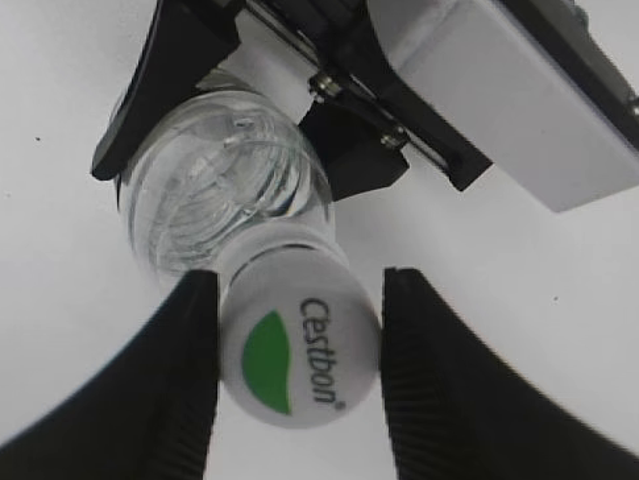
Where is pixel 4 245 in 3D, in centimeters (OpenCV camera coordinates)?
(-13.3, 0.2, 27.4)

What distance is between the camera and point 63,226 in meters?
0.277

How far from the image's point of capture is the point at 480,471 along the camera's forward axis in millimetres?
67

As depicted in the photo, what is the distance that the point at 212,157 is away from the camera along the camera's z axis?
17.4 centimetres

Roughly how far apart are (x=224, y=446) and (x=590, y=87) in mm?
257

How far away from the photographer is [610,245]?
13.55 inches

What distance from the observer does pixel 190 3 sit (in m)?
0.162

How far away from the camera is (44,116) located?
26.4 cm

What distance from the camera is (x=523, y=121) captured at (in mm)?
124

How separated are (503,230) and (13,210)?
0.228m

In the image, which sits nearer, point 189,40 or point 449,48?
point 449,48

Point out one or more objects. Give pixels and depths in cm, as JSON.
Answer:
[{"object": "white cap", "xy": [299, 344], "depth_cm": 11.9}]

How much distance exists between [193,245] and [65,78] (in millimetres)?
131

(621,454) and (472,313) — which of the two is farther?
(472,313)

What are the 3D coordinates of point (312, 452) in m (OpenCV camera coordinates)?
(-0.003, 0.106, 0.334)

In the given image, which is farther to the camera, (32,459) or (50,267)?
(50,267)

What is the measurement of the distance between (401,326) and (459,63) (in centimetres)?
4.8

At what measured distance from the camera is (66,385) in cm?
29.6
